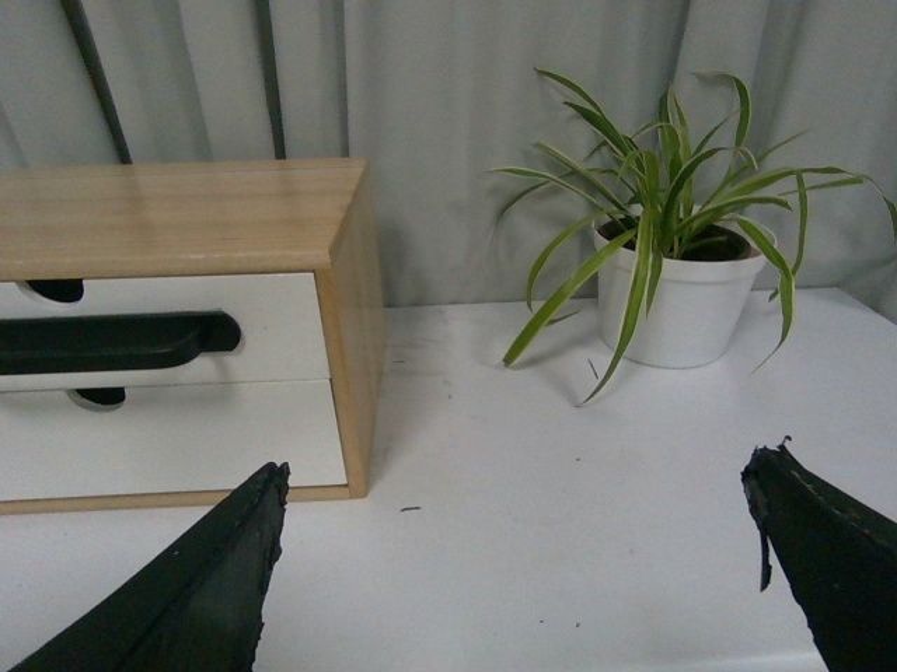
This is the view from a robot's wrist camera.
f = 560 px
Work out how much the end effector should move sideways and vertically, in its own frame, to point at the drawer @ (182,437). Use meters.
0.198 meters left / 0.187 meters down
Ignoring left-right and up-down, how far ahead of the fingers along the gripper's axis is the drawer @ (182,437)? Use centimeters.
23.2 centimeters
